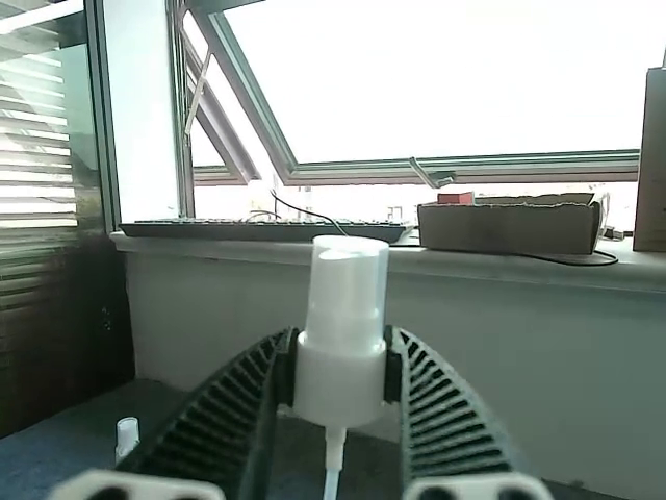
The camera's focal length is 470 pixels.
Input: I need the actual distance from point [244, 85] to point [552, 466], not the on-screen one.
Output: Around 917mm.
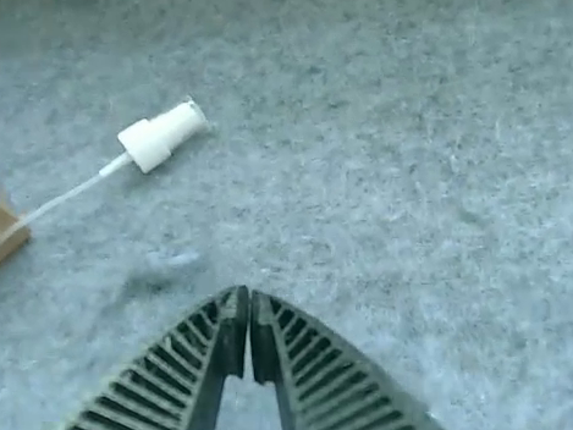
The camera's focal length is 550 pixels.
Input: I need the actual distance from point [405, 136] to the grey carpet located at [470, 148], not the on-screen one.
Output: Around 29mm.
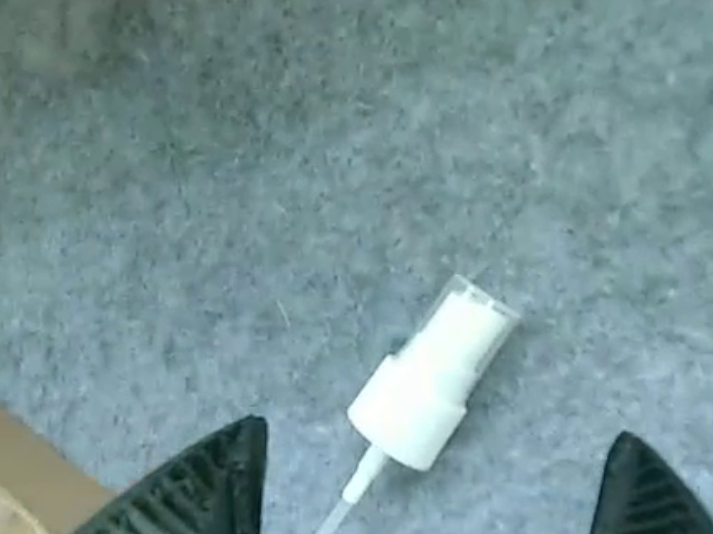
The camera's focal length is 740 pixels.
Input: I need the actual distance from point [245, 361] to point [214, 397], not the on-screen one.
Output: Around 15mm.
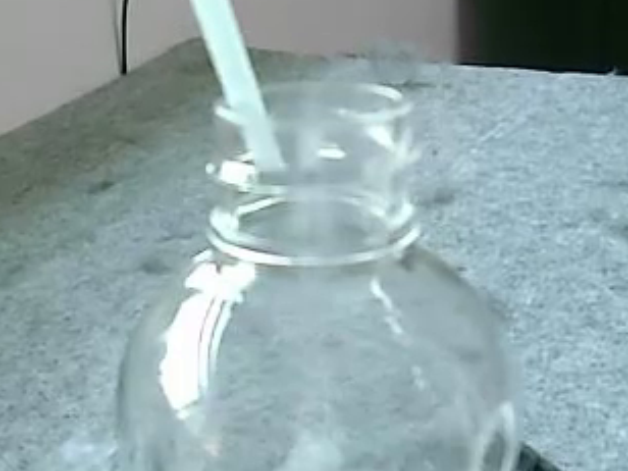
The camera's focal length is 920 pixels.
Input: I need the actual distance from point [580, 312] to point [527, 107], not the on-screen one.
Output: Around 230mm.
